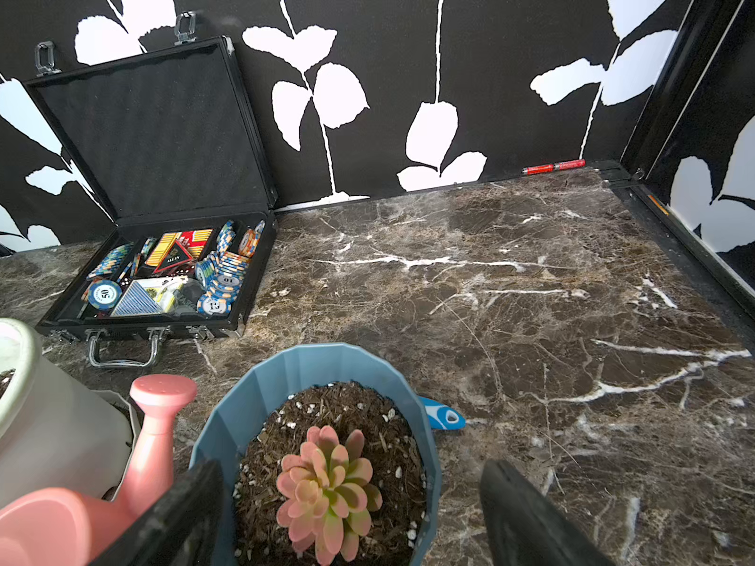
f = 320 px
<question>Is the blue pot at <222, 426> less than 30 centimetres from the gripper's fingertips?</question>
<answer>Yep</answer>
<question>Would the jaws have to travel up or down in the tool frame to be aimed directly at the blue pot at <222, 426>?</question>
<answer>Down</answer>
